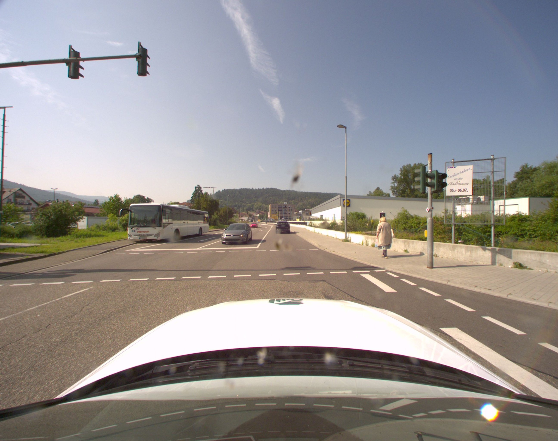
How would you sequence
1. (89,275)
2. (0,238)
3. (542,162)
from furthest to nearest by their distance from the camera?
(542,162)
(0,238)
(89,275)

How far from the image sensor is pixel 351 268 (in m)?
6.54

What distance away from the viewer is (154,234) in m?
15.5

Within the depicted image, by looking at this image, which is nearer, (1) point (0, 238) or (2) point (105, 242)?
(1) point (0, 238)

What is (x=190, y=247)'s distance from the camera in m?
13.0

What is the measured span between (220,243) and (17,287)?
9798mm

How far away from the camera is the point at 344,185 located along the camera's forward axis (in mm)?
14531

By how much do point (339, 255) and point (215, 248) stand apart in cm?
712

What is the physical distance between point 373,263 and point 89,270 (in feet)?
31.6

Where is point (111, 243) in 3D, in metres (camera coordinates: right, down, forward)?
(-11.74, 1.66, 14.31)

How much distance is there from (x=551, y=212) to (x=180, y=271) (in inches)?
1057

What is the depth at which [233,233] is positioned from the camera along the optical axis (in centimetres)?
1411

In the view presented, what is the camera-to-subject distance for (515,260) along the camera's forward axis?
6.10 metres

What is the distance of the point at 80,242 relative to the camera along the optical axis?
44.1 feet

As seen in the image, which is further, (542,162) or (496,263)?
(542,162)

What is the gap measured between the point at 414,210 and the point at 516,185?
2472cm

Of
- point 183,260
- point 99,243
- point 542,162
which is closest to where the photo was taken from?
point 183,260

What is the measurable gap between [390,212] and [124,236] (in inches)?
2209

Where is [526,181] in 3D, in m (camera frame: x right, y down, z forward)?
(52.93, -8.00, 45.31)

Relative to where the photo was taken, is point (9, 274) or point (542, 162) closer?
point (9, 274)

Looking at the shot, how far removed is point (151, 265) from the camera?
7.44 meters

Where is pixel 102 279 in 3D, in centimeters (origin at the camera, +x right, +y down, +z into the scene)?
(-504, 165, 583)

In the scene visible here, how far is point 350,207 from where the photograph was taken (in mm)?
55365
